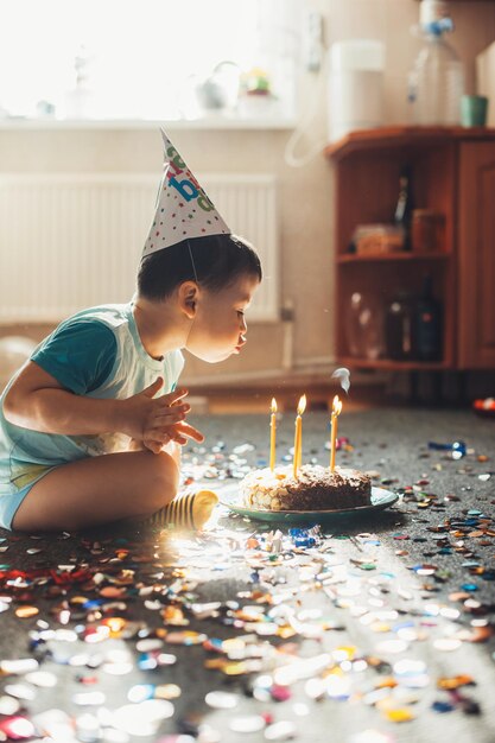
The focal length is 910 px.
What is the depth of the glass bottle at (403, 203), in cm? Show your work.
Edges: (407, 166), (403, 248)
Real span ≈ 26.4 cm
Apparent span = sqrt((407 - 403)^2 + (248 - 166)^2) = 82 px
Distance = focal length * real span / apparent span = 910 * 26.4 / 82 = 293.0 cm
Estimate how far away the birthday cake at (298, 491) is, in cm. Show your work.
Edges: (240, 488), (371, 488)
Real span ≈ 17.7 cm
Apparent span = 371 - 240 = 131 px
Distance = focal length * real span / apparent span = 910 * 17.7 / 131 = 123.0 cm
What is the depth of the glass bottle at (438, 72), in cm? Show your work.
Edges: (436, 18), (436, 125)
Real span ≈ 33.3 cm
Apparent span = 125 - 18 = 107 px
Distance = focal length * real span / apparent span = 910 * 33.3 / 107 = 283.2 cm
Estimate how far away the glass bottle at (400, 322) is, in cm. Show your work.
Edges: (399, 291), (399, 360)
Real span ≈ 21.1 cm
Apparent span = 360 - 291 = 69 px
Distance = focal length * real span / apparent span = 910 * 21.1 / 69 = 278.3 cm
